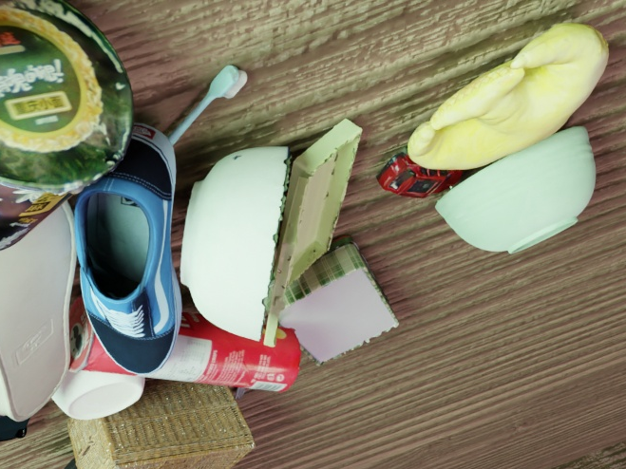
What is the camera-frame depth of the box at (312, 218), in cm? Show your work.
Edge pixels: (330, 130), (273, 346)
True size across the line of sight ≈ 19.6 cm
Size in the image = √((330 − 273)² + (346 − 130)²) = 223 px
Focal length ≈ 870 px
Distance from the camera = focal length × true size / size in the image = 870 × 19.6 / 223 = 76.5 cm
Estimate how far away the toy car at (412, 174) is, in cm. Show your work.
Edge pixels: (387, 160), (456, 184)
True size across the line of sight ≈ 6.6 cm
Size in the image = √((456 − 387)² + (184 − 160)²) = 73 px
Distance from the camera = focal length × true size / size in the image = 870 × 6.6 / 73 = 78.7 cm
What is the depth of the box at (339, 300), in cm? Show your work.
Edge pixels: (280, 325), (372, 274)
True size across the line of sight ≈ 11.7 cm
Size in the image = √((372 − 280)² + (325 − 274)²) = 105 px
Distance from the camera = focal length × true size / size in the image = 870 × 11.7 / 105 = 96.9 cm
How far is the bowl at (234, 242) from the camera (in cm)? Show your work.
Edge pixels: (256, 147), (227, 332)
True size across the line of sight ≈ 14.8 cm
Size in the image = √((256 − 227)² + (332 − 147)²) = 187 px
Distance from the camera = focal length × true size / size in the image = 870 × 14.8 / 187 = 68.9 cm
